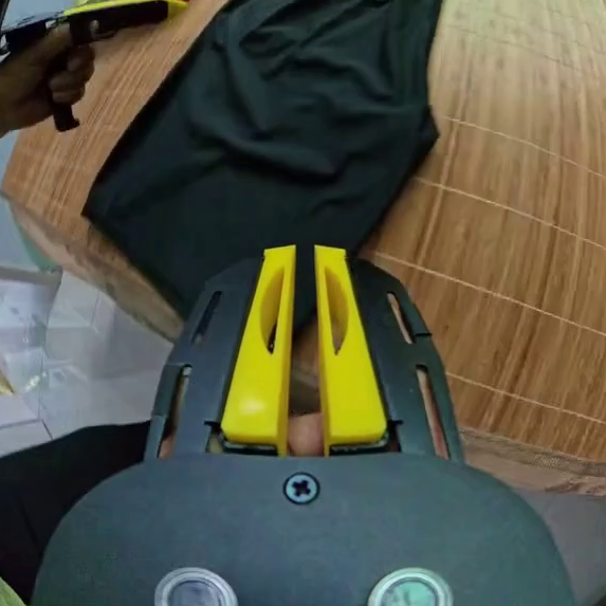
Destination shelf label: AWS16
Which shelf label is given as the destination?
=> The destination shelf label is AWS16.
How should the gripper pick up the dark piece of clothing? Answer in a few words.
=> Pinch an edge and lift gently.
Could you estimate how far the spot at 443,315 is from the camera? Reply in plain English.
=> The spot at 443,315 appears at a camera distance of 18.7cm.
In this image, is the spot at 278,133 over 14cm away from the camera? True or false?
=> True.
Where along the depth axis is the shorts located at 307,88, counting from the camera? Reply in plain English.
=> The depth of the shorts located at 307,88 is 21.6cm.
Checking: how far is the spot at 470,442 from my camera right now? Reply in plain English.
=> The camera is separated from the spot at 470,442 by 18.0cm.
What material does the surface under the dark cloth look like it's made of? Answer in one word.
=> Bamboo
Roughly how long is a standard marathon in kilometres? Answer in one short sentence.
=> A standard marathon is about 42.2 kilometres long.
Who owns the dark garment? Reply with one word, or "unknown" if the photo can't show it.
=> Unknown
